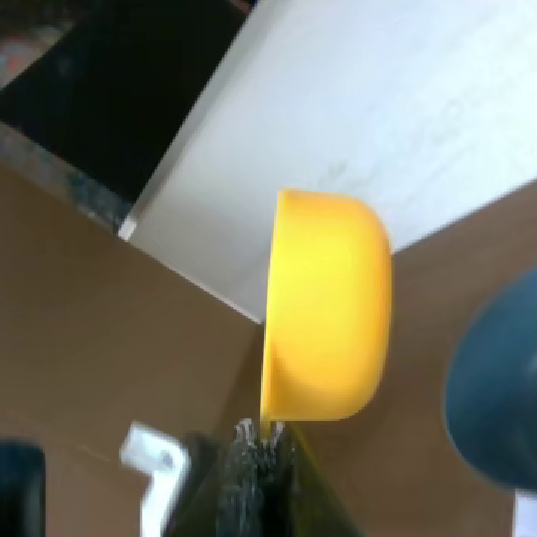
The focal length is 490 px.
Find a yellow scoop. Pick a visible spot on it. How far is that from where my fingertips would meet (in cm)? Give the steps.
Where the fingertips would meet: at (272, 445), depth ≈ 9.5 cm
Yellow scoop: at (328, 282), depth ≈ 9.4 cm
Ahead = object depth - fingertip depth = 9.4 - 9.5 = -0.1 cm
Right of the fingertips ≈ 1.1 cm
Down from the fingertips ≈ -3.2 cm
Total distance = √(ahead² + right² + down²) = √((-0.1)² + 1.1² + (-3.2)²) = 3.4 cm
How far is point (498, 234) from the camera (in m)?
0.583
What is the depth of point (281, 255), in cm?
9.5
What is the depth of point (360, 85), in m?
0.582
